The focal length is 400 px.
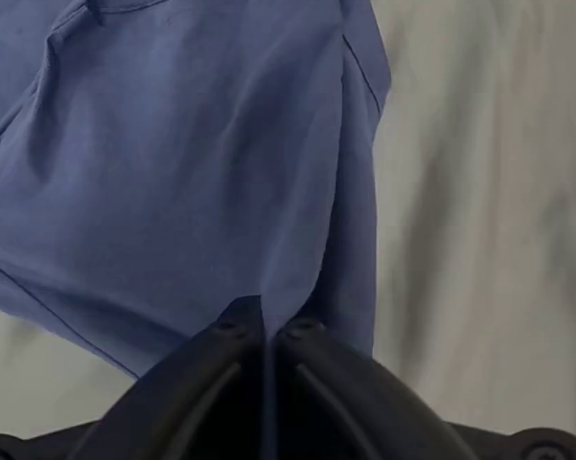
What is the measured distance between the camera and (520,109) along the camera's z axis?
0.143 m

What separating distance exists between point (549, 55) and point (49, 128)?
0.825 feet

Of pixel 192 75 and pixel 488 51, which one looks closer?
pixel 488 51

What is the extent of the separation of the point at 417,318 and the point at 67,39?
0.750ft

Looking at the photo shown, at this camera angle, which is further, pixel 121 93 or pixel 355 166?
pixel 121 93

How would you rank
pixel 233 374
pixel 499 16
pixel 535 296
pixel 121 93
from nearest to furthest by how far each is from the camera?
pixel 233 374
pixel 535 296
pixel 499 16
pixel 121 93

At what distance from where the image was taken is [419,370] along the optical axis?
0.133 meters

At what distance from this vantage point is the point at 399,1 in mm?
162

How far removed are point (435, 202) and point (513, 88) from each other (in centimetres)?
6.3

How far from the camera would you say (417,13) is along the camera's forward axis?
6.27 inches

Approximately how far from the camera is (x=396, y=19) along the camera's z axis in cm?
16.1

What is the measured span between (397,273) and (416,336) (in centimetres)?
2.4

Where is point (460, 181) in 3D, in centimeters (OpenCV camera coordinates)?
(6.7, -1.6, 14.3)

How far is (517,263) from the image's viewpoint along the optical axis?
5.27 inches

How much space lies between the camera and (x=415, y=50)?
0.513 ft

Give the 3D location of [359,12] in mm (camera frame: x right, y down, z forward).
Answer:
(35, -101, 164)

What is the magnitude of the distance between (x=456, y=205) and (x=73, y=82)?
0.198 m

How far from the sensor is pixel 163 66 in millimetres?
173

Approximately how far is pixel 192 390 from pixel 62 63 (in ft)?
0.649

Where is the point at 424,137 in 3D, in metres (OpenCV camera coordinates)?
(0.055, -0.035, 0.150)

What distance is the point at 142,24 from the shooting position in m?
0.185

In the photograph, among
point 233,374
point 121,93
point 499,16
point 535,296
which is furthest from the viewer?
point 121,93
